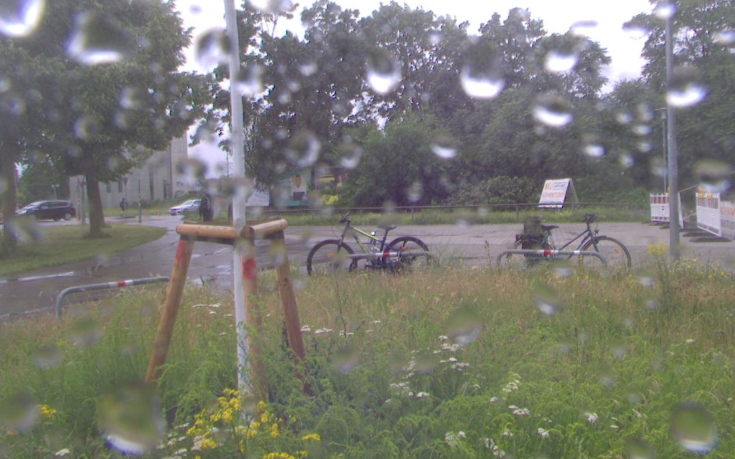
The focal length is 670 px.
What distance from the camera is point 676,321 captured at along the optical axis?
5.47m

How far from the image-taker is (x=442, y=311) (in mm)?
6473

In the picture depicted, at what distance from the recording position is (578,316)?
560cm

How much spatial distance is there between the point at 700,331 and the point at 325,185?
125 ft

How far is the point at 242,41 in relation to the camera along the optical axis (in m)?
3.34

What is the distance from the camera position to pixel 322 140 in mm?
49721

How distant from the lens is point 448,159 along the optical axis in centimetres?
4382

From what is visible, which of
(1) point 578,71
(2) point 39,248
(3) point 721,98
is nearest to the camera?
(2) point 39,248

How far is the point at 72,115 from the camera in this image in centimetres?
1648

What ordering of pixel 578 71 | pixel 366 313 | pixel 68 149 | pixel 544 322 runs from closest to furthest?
pixel 544 322 < pixel 366 313 < pixel 68 149 < pixel 578 71

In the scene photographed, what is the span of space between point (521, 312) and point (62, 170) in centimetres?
2771

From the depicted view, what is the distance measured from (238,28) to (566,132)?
140 feet

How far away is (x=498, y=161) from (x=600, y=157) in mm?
6327

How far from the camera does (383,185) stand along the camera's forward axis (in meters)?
43.9

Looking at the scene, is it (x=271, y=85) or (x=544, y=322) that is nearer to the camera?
(x=544, y=322)

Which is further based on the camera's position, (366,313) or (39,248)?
(39,248)

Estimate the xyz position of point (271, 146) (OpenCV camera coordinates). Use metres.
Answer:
(-7.01, -5.93, 49.83)

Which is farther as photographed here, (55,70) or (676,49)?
(55,70)

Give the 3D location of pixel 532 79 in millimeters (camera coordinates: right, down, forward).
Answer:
(11749, -10201, 46327)

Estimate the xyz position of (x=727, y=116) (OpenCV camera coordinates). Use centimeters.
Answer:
(2027, -611, 3610)

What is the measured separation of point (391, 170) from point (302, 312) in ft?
114

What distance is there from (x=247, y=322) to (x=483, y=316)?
2266 millimetres

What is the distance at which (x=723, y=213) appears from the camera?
49.1 ft
